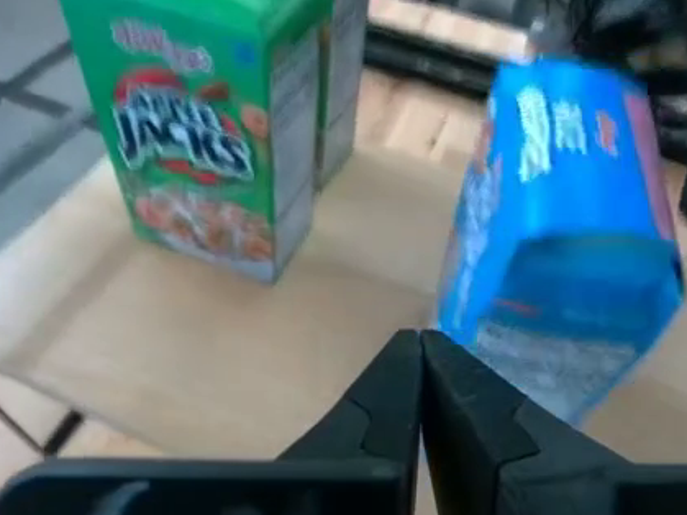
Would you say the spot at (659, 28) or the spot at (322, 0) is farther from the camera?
The spot at (659, 28) is further away.
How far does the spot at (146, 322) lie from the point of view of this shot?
It's about 22.7 cm away.
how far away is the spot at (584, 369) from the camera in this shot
It's 12.4 cm away.
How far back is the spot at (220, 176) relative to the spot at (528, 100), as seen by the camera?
7.2 cm.
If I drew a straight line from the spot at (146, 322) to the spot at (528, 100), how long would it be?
Close to 17.4 cm.
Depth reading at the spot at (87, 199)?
About 26.8 cm.
